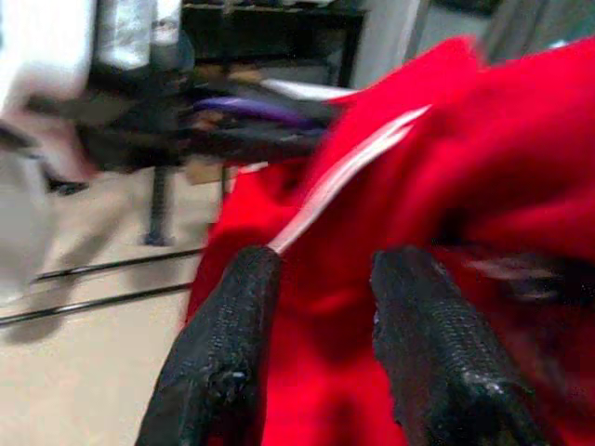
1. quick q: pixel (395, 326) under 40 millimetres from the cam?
no
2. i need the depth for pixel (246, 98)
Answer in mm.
~152 millimetres
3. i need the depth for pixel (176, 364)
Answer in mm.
~62 millimetres
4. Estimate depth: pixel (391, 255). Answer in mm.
~92 millimetres
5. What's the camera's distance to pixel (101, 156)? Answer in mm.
~153 millimetres
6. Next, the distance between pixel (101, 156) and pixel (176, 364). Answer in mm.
~120 millimetres
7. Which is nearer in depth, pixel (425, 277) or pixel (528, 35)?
pixel (425, 277)
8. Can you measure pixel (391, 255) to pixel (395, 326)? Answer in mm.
~20 millimetres
